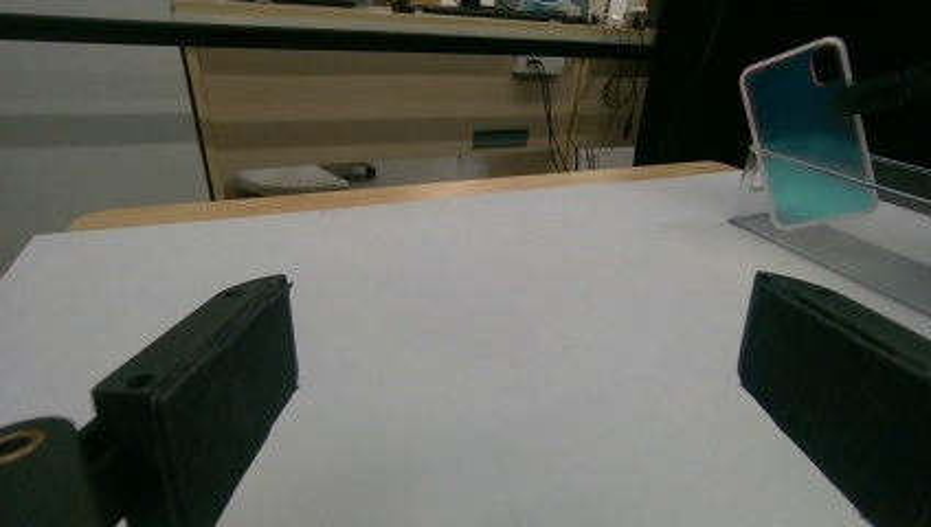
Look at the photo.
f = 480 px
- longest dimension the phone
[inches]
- It measures roughly 5.6 in.
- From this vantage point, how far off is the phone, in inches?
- Approximately 15.3 in.
